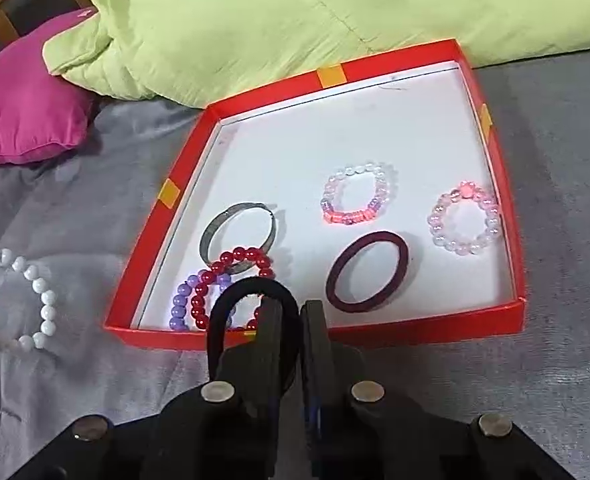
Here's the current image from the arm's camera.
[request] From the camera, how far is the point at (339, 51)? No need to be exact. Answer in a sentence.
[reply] The point at (339, 51) sits 0.37 m from the camera.
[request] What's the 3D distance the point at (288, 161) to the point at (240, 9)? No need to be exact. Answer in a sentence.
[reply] A string stretched from the point at (288, 161) to the point at (240, 9) would measure 0.18 m.
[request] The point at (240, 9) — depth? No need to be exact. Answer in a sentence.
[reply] The scene depth at the point at (240, 9) is 0.38 m.
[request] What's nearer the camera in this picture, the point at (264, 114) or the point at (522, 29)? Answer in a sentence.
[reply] Comparing how far the point at (264, 114) and the point at (522, 29) are from the camera, the nearer is the point at (522, 29).
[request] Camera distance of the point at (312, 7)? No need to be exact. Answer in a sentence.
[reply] The point at (312, 7) has a depth from the camera of 0.36 m.
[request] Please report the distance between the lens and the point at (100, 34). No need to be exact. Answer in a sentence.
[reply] The estimated depth of the point at (100, 34) from the camera is 0.46 m.
